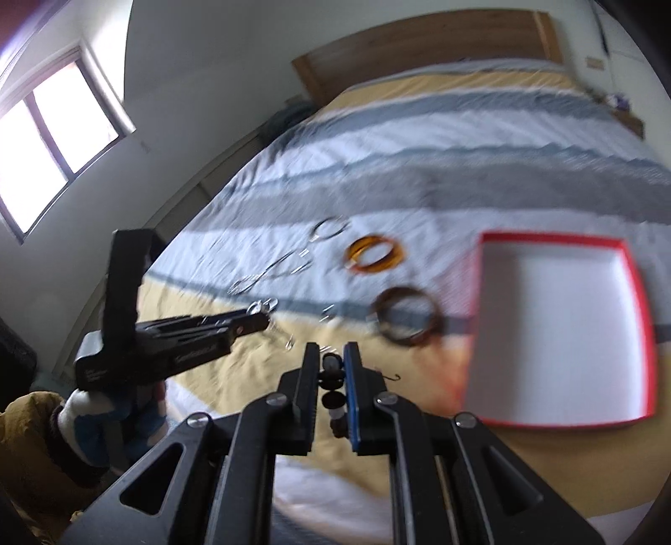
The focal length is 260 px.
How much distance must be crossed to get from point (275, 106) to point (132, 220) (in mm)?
1471

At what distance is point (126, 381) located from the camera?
115 millimetres

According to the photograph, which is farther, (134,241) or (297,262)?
(297,262)

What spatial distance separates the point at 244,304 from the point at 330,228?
0.198 m

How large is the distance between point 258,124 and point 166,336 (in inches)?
83.21

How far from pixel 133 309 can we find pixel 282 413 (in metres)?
0.126

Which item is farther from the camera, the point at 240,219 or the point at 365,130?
the point at 365,130

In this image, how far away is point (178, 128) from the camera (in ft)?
3.981

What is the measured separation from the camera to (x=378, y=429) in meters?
0.067

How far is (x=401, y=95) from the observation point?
0.995 meters

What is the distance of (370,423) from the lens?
70 millimetres

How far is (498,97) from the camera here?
2.120 feet

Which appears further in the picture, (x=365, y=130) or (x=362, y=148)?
(x=365, y=130)

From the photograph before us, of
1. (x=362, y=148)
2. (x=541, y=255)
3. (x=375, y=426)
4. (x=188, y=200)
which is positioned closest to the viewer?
(x=375, y=426)

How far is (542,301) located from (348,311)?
0.756 ft

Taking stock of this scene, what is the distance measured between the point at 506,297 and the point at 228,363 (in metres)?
0.369

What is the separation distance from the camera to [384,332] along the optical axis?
0.885ft

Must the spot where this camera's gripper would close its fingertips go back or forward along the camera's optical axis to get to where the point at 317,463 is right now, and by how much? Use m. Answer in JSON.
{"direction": "forward", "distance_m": 0.071}

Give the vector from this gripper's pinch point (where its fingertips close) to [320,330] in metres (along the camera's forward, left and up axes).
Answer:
(0.180, 0.016, -0.022)

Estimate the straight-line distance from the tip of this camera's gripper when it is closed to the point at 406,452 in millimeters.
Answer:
80

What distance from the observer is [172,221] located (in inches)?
52.36

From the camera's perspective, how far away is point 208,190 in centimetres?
151.2

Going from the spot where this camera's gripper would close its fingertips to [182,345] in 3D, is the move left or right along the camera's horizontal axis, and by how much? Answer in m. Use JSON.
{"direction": "left", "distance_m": 0.097}

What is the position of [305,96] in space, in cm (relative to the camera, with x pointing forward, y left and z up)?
(162.4, 21.3, 145.6)

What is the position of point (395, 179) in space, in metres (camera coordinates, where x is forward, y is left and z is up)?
(0.470, -0.124, 0.203)

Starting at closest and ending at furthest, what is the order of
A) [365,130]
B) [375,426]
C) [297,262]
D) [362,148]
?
[375,426] → [297,262] → [362,148] → [365,130]

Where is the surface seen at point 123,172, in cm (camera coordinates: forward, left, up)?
(98.8, 117.1, 61.4)
